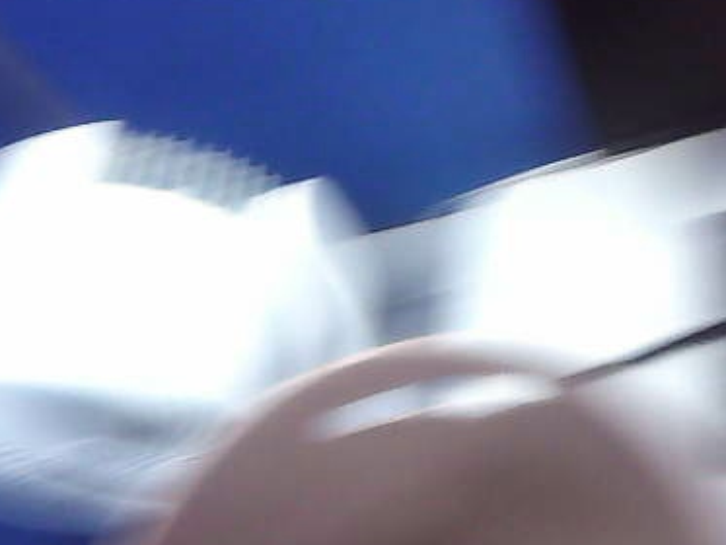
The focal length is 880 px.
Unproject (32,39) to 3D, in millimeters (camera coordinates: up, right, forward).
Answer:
(149, -213, 582)

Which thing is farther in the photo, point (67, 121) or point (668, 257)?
point (67, 121)

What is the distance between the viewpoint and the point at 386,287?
658 mm

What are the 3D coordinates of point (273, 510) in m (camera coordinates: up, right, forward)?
(-0.091, -0.034, 0.329)

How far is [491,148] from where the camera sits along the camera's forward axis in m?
0.64

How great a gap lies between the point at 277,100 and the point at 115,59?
108mm

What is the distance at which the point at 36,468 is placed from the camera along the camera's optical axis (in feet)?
1.51

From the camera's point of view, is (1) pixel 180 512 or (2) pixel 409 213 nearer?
(1) pixel 180 512

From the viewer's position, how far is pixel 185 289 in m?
0.43

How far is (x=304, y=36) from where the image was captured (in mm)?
568

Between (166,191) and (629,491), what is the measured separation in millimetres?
280

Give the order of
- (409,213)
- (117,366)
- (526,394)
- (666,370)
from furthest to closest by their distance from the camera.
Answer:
(409,213), (666,370), (117,366), (526,394)

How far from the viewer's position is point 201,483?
11.95 inches

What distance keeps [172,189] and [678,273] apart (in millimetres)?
304

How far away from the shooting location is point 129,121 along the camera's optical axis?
0.64 metres

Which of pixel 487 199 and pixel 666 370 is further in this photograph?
pixel 487 199

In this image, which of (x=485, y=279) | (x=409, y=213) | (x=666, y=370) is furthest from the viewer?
(x=409, y=213)

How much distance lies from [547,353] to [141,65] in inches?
12.77

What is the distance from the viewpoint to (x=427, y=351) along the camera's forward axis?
0.29 metres

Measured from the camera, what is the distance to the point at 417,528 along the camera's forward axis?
37.1 centimetres

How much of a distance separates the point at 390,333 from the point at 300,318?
0.15m

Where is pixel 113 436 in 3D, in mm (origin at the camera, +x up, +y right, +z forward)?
(-82, -124, 432)

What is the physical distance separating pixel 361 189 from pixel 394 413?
389 millimetres
